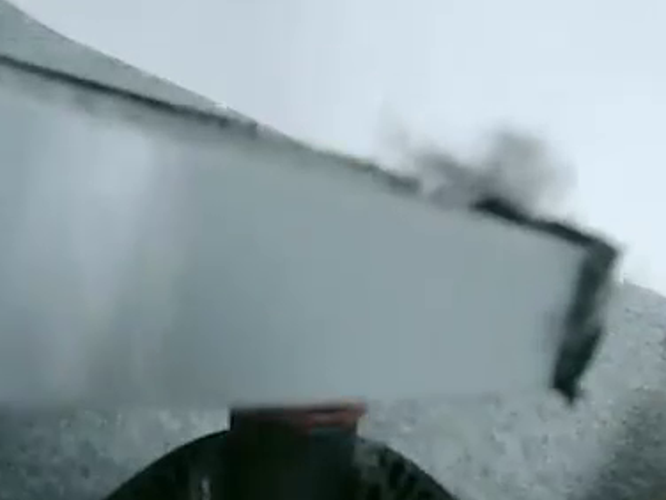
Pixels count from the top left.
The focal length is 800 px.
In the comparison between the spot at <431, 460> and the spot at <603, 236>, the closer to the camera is the spot at <431, 460>.
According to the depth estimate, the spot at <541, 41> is 45.1 cm from the camera.
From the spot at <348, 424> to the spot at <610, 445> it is 26.1 cm.
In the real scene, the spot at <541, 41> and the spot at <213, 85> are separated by 24.0 cm, point to point.
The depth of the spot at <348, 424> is 11.5 cm.
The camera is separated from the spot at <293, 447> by 11.2 cm.
